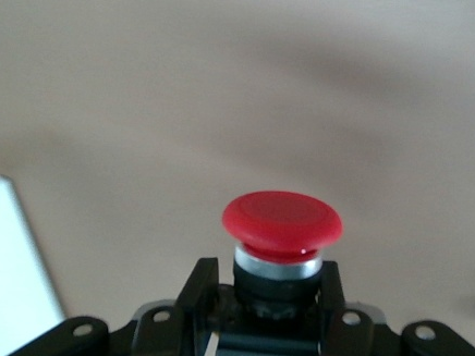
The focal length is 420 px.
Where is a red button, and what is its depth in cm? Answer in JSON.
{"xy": [281, 228], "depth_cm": 13.2}
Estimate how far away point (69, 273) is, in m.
0.499
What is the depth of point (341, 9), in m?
0.368
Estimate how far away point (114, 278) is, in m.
0.492
